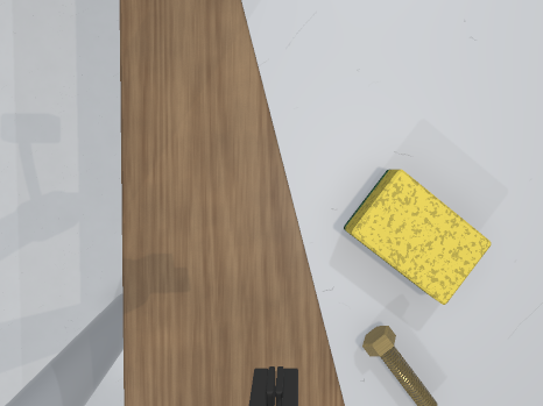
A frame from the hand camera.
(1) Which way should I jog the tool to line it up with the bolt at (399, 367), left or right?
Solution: right
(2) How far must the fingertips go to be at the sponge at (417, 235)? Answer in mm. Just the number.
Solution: 227
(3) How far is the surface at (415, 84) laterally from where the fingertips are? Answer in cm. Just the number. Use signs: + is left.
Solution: -10.8
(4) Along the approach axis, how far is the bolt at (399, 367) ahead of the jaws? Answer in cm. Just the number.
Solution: 19.0
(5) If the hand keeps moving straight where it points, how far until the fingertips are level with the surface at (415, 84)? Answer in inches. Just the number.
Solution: 10.4
